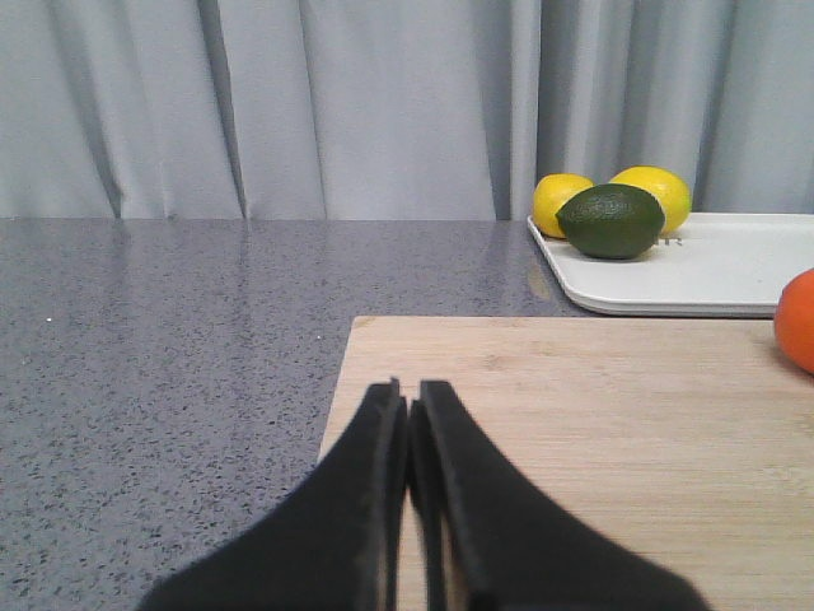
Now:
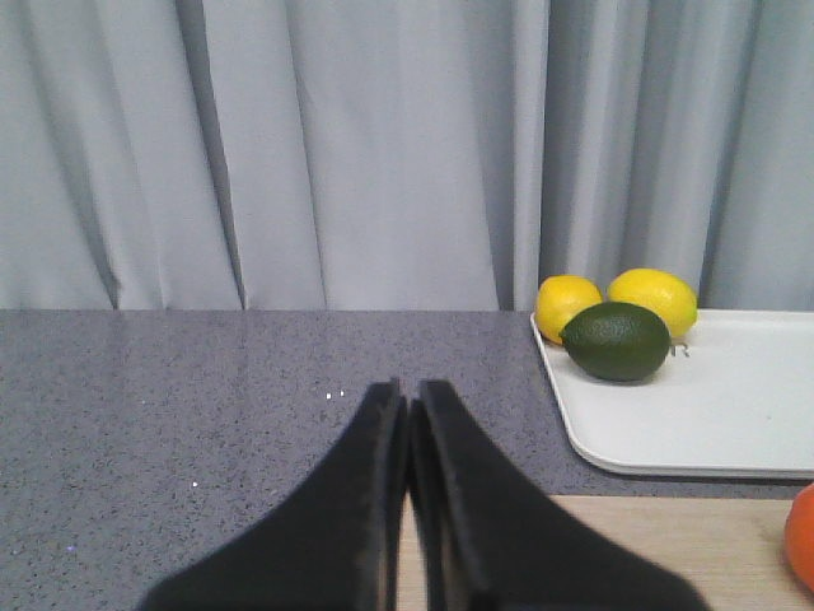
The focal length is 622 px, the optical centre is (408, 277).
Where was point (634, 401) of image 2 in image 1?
[628, 272]
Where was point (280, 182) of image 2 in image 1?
[280, 85]
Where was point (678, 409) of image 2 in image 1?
[672, 276]
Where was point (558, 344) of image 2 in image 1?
[556, 237]
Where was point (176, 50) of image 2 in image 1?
out of view
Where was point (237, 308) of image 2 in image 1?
[237, 217]
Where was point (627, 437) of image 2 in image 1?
[622, 292]
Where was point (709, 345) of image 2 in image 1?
[701, 238]
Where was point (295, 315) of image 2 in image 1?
[296, 223]
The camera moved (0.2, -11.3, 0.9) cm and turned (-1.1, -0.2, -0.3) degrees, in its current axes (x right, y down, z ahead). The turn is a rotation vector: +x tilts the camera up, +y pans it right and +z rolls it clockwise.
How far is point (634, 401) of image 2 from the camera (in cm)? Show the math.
Same point in image 1: (628, 272)
Lens distortion: small
With the camera's turn undone = (628, 272) rotated by (1.1, 0.2, 0.3) degrees = (631, 261)
Shift in y = 261 - 401 = -140 px
Pixels from centre = 261 - 277 = -16 px
Depth = (focal length * move down - pixels from centre * move ahead) / shift = (622 * (-11.3) - (-16) * 0.9) / (-140) = (-7028.6 - (-14.4)) / (-140) = -7014.2 / (-140) = 50.1 cm
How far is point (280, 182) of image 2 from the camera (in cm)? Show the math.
Same point in image 1: (280, 85)
Lens distortion: small
With the camera's turn undone = (280, 85) rotated by (1.1, 0.2, 0.3) degrees = (283, 71)
Shift in y = 71 - 182 = -111 px
Pixels from centre = 71 - 277 = -206 px
Depth = (focal length * move down - pixels from centre * move ahead) / shift = (622 * (-11.3) - (-206) * 0.9) / (-111) = (-7028.6 - (-185.4)) / (-111) = -6843.2 / (-111) = 61.7 cm
